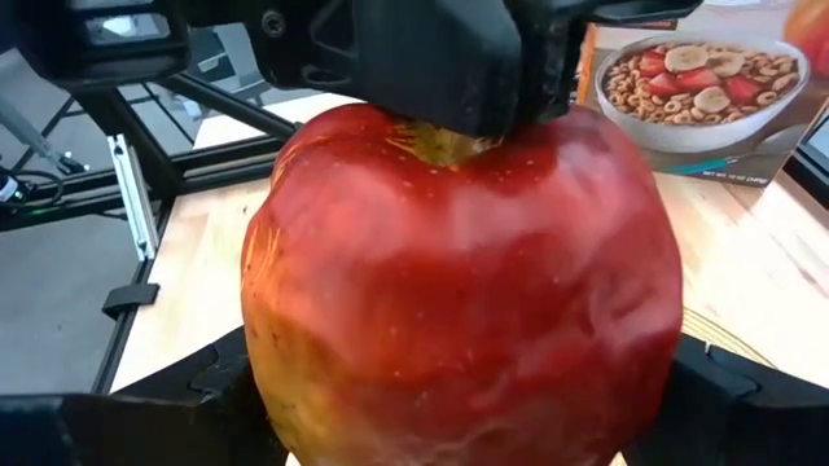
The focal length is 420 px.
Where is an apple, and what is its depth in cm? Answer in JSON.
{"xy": [461, 280], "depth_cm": 5.8}
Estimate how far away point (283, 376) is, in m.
0.067
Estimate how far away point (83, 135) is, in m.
2.424
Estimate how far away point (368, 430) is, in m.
0.065
